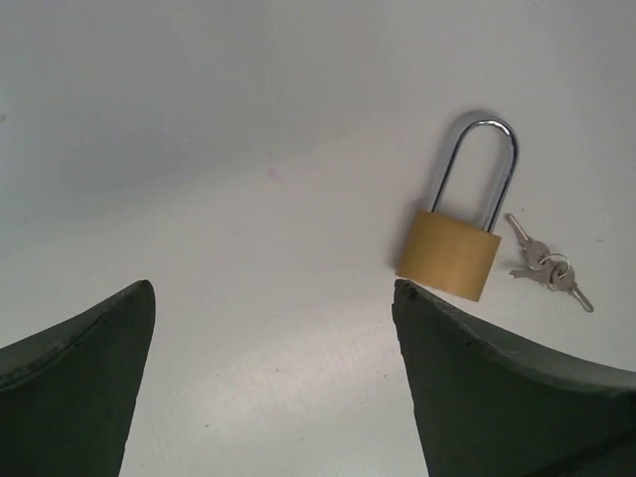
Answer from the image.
Compute the distance between the fingertips and the brass padlock at column 449, row 253. Use a full sentence.
From the end effector fingertips to the brass padlock at column 449, row 253 it is 15.9 cm.
lateral offset of the key at column 563, row 277 from the gripper fingers? Use a full sentence.
I need to move sideways to line up with the key at column 563, row 277, and the move is 19.6 cm to the right.
How far must I push the gripper forward so the fingertips line up with the key at column 563, row 277? Use a full sentence.
For the fingertips to be even with the key at column 563, row 277, the arm must advance 8.1 cm.
